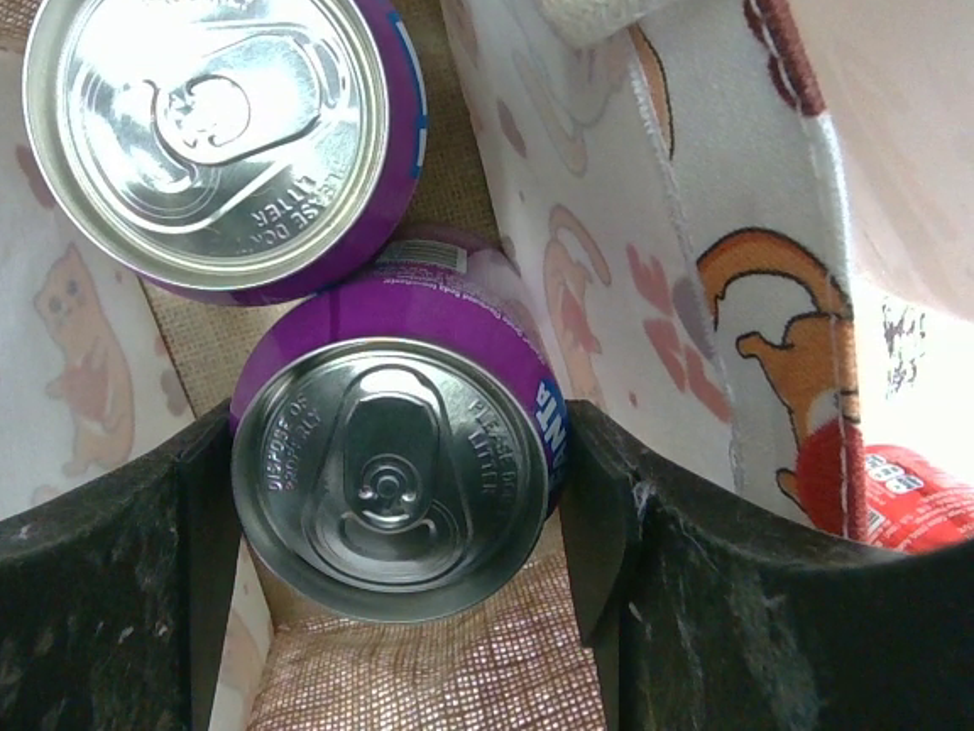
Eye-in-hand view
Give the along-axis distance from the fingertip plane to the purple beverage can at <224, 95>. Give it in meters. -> 0.007 m
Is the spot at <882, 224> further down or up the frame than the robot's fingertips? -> Up
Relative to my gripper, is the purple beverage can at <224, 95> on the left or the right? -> Left
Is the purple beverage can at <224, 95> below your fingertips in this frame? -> No
